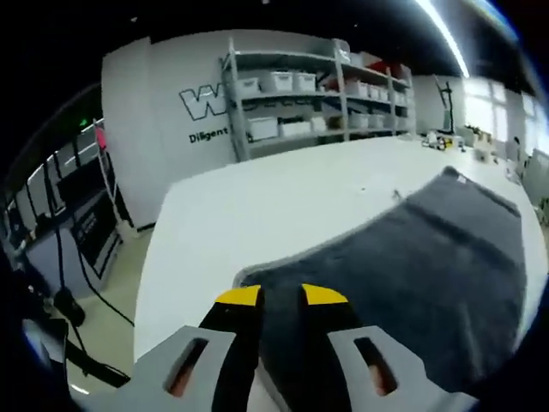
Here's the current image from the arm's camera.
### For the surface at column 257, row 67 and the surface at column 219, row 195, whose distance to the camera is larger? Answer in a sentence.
The surface at column 257, row 67 is farther.

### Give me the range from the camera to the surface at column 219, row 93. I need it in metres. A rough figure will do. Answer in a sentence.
The surface at column 219, row 93 sits about 2.1 m away.

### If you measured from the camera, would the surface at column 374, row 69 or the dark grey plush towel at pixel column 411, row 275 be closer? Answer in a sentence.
The dark grey plush towel at pixel column 411, row 275 is nearer the lens.

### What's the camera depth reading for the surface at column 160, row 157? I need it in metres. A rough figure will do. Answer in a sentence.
It's roughly 1.9 m from the lens.

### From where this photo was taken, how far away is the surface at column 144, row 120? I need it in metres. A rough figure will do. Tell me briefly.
Close to 1.6 m.

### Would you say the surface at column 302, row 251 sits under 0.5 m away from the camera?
yes

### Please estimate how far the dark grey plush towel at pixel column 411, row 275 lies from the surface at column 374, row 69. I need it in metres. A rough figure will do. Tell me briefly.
Roughly 4.8 m.

